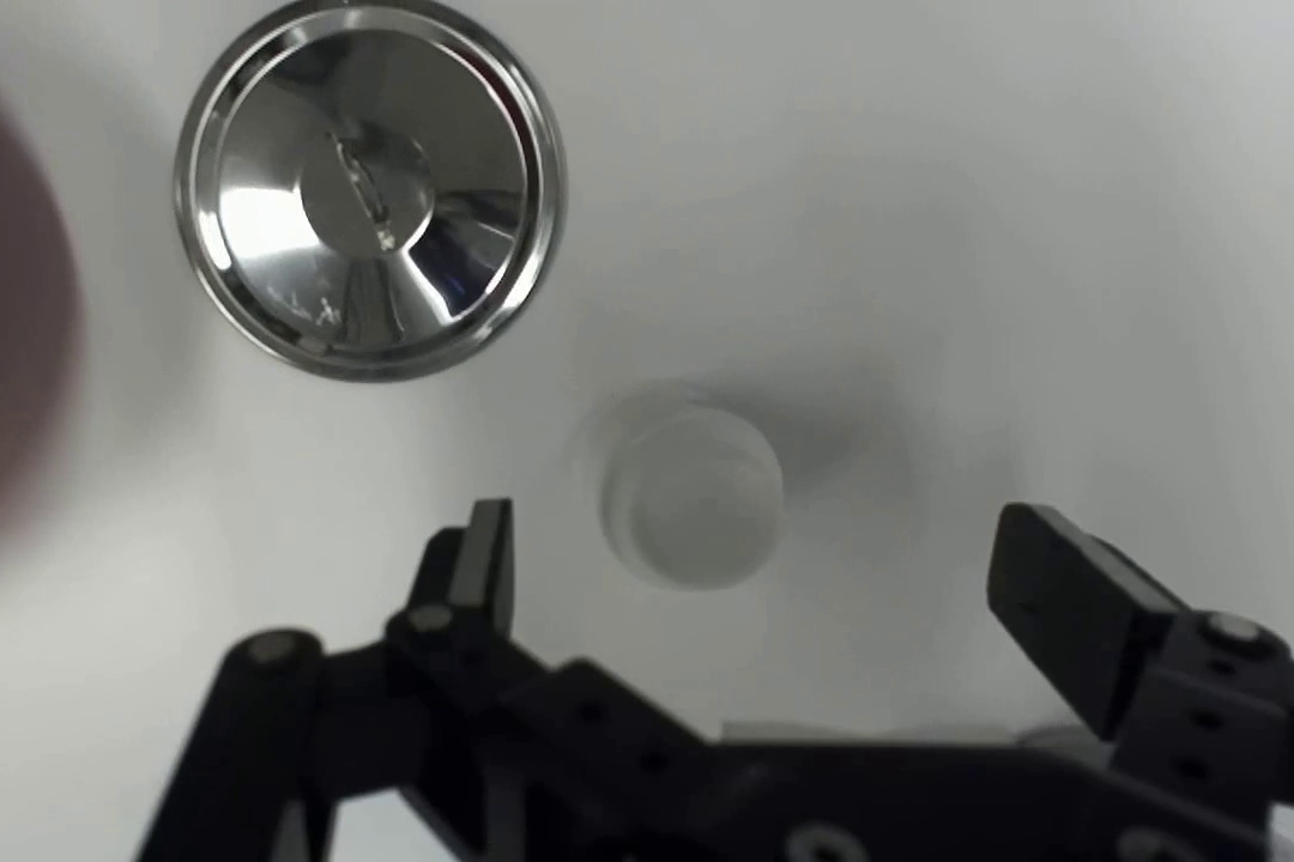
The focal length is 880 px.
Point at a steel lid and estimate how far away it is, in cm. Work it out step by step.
Location: (368, 171)
Opposite edges: (176, 189), (563, 189)
Size in pixels = 563 − 176 = 387 px
True size ≈ 10.1 cm
Depth = focal length × true size / size in pixels = 880 × 10.1 / 387 = 23.0 cm
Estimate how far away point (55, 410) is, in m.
0.238
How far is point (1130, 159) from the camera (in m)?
0.223
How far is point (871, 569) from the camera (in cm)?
23.6
